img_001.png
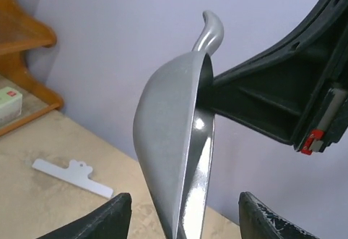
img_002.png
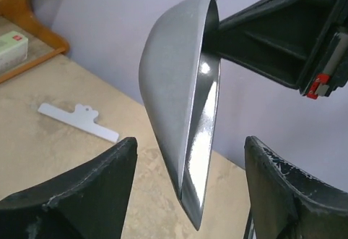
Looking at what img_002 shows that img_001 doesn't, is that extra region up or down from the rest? down
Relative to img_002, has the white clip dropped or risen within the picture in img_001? dropped
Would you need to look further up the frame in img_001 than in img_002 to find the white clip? no
